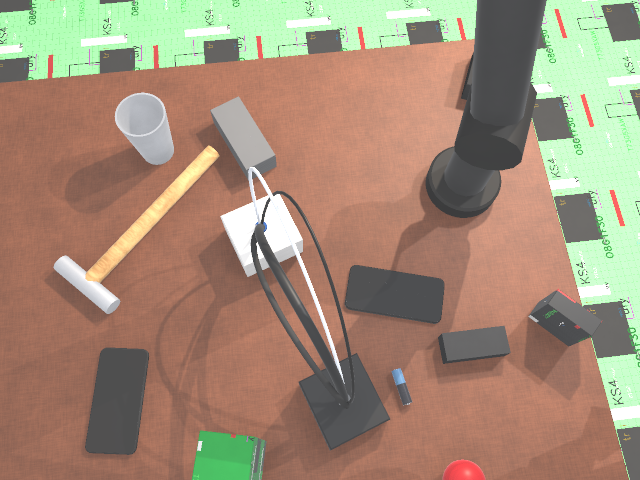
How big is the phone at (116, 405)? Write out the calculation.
Physical size: about 14.4 cm
Opposite edges: (110, 453), (124, 348)
Size in pixels = sqrt((124 - 110)^2 + (453 - 348)^2) = 106 px
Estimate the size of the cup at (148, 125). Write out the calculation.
Physical size: about 11.1 cm
Opposite edges: (126, 98), (172, 153)
Size in pixels = sqrt((172 - 126)^2 + (153 - 98)^2) = 72 px
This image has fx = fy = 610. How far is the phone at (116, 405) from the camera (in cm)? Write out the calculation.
Depth = focal length * physical size / size in pixels = 610 * 14.4 / 106 = 82.9 cm
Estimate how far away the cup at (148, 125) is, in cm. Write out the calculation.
Depth = focal length * physical size / size in pixels = 610 * 11.1 / 72 = 94.0 cm
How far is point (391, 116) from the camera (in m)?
1.031
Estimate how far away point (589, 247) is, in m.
1.776
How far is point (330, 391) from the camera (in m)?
0.767
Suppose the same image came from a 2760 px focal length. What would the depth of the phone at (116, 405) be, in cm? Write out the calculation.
Depth = focal length * physical size / size in pixels = 2760 * 14.4 / 106 = 374.9 cm
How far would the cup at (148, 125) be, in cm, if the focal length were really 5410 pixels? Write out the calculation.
Depth = focal length * physical size / size in pixels = 5410 * 11.1 / 72 = 834.0 cm
